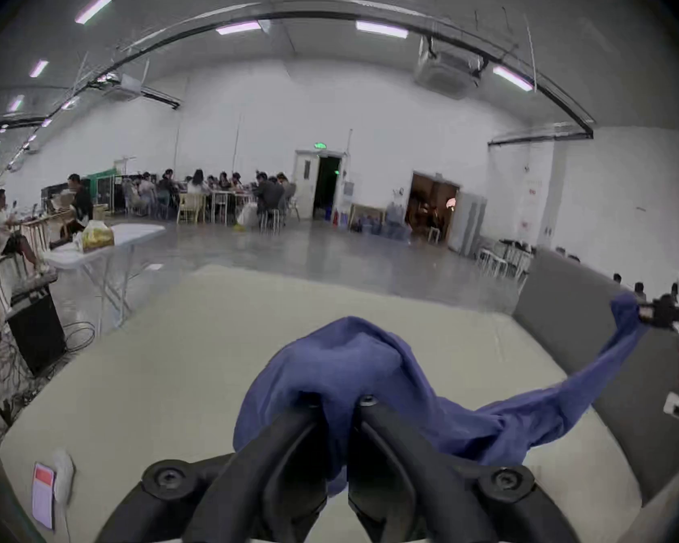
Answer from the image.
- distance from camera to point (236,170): 21 ft
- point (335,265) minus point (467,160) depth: -9 ft
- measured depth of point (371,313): 3 ft
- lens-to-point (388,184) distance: 21 ft
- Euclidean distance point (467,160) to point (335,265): 20 ft
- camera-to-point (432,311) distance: 4 ft
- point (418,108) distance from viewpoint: 18 ft
